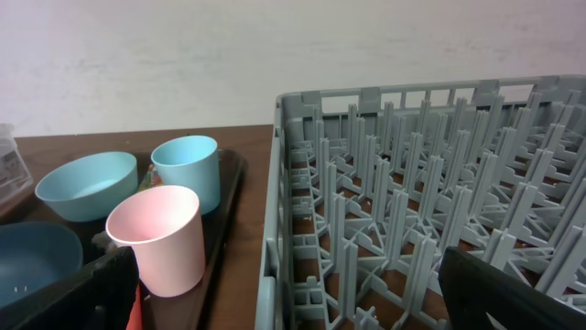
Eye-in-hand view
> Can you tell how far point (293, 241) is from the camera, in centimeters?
31.4 cm.
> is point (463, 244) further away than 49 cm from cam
No.
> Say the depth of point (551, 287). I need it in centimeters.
23.9 cm.
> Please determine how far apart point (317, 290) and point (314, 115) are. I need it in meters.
0.290 m.
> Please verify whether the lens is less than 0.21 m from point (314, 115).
No.
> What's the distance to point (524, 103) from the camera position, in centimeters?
48.1 cm.
